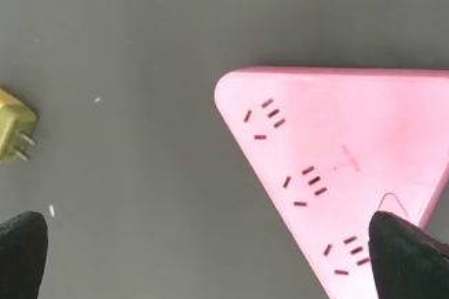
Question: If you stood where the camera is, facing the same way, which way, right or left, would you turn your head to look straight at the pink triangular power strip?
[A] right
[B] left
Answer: [A] right

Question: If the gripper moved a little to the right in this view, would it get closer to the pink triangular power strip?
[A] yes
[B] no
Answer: [A] yes

